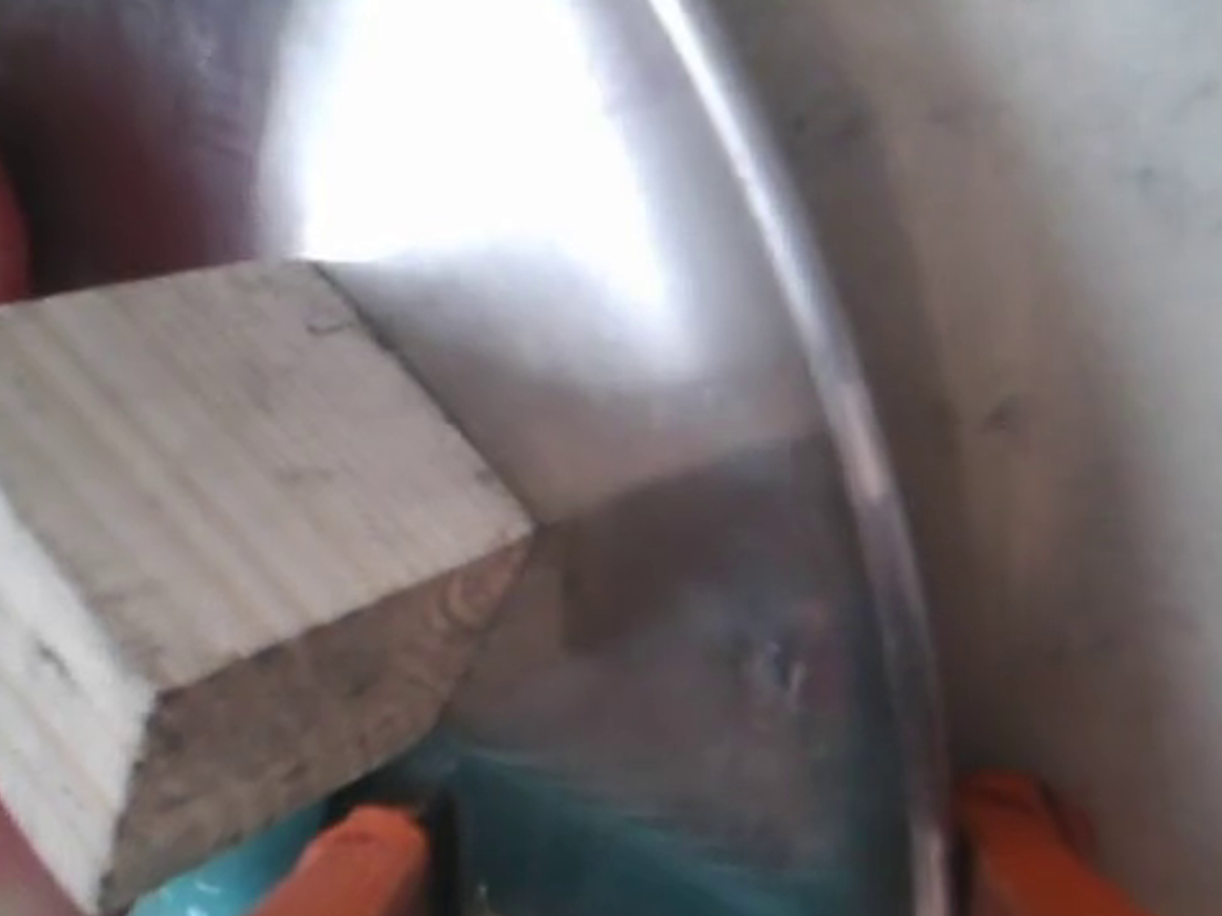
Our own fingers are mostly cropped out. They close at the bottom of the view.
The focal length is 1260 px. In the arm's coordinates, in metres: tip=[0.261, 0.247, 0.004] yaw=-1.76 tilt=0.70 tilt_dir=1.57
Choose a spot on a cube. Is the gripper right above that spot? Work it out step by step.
Cube: at (171, 562)
Spot straight below the gripper: (794, 793)
Gap right in the image: about -0.057 m
Gap up in the image: about 0.020 m
Image right, in the arm's axes = (cos(yaw), sin(yaw)) = (cos(-1.76), sin(-1.76)) = (-0.188, -0.982)
Image up, in the arm's axes = (-sin(yaw), cos(yaw)) = (0.982, -0.188)
Move = gap right * image right + gap up * image up = -0.057 * (-0.188, -0.982) + 0.020 * (0.982, -0.188) = (0.030, 0.052) m
Goal = tip + move = (0.261, 0.247) + (0.030, 0.052) = (0.291, 0.299) m
Length of the move = sqrt(0.030^2 + 0.052^2) = 0.060 m
Lined up (within 0.02 m)? 0.060 >= 0.02, so no
